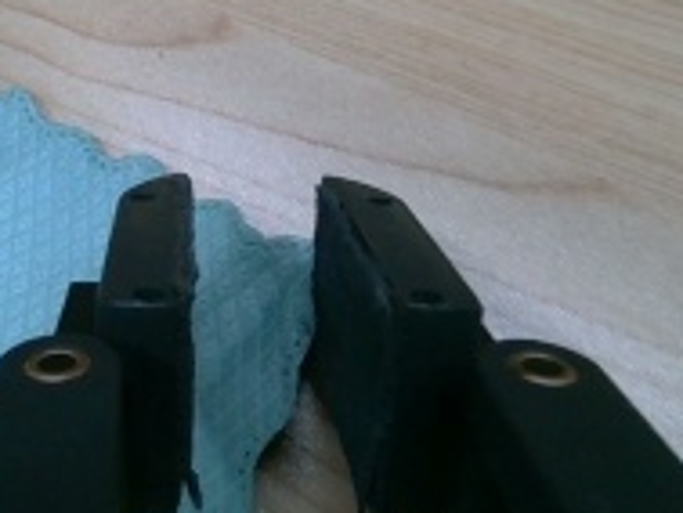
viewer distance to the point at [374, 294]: 77mm
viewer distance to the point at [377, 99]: 129mm
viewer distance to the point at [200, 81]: 130mm
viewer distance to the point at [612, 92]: 131mm
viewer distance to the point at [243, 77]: 130mm
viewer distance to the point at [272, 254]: 101mm
